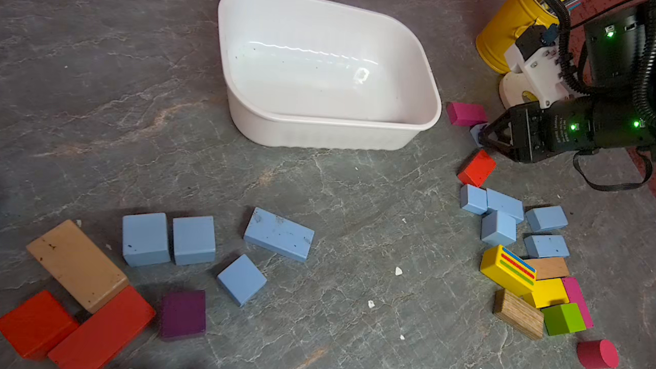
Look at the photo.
Estimate the camera's range to the white tub.
A) 0.277 metres
B) 0.443 metres
C) 0.174 metres
D) 0.109 metres
B

How much length does the wood block at <70, 256> have?
A) 0.223 metres
B) 0.063 metres
C) 0.033 metres
D) 0.118 metres
B

At what distance from the camera does the purple block at <182, 307> appear?
A) 0.254 metres
B) 0.795 metres
C) 0.144 metres
D) 0.450 metres
A

How far apart are the purple block at <182, 307> and the blue cube at <145, 229> in real space, point to point?
A) 0.041 metres
B) 0.065 metres
B

